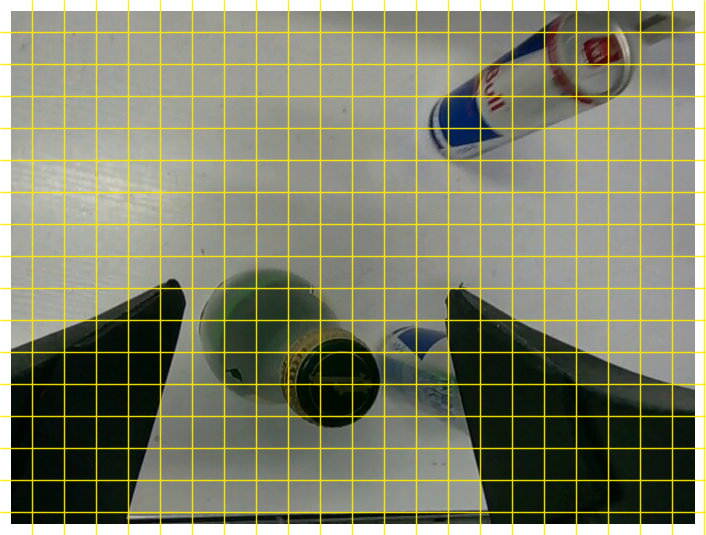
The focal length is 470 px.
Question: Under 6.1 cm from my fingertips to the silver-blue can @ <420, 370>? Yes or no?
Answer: no

